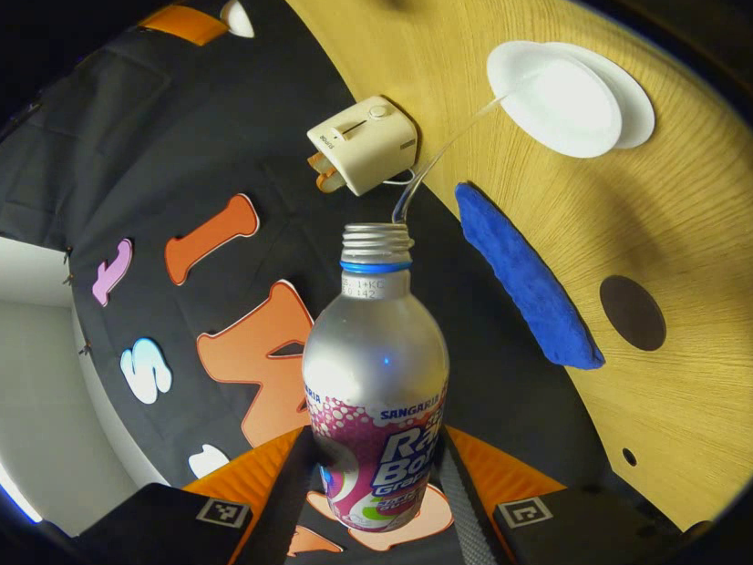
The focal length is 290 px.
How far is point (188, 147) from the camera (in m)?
0.51
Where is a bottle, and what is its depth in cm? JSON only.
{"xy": [376, 364], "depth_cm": 9.4}
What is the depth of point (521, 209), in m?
0.32
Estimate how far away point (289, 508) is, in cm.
8.5
